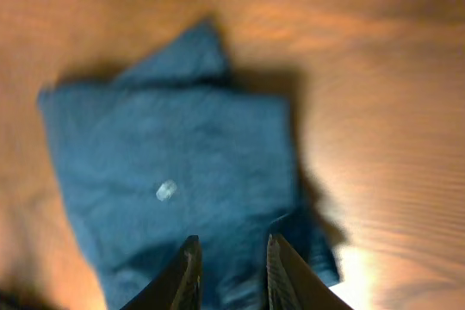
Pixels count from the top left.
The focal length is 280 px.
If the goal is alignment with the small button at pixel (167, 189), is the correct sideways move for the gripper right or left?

Left

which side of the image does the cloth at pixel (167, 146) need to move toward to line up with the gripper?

Right

